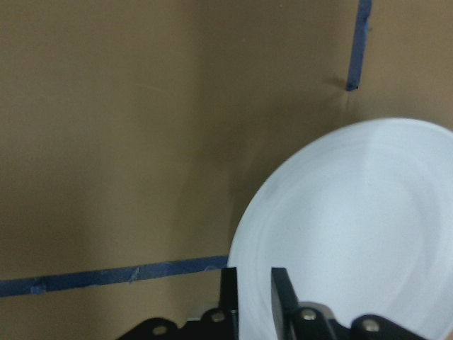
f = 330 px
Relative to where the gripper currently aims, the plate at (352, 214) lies 76 mm right and 18 mm up.
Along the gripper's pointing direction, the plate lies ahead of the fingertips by 77 mm.
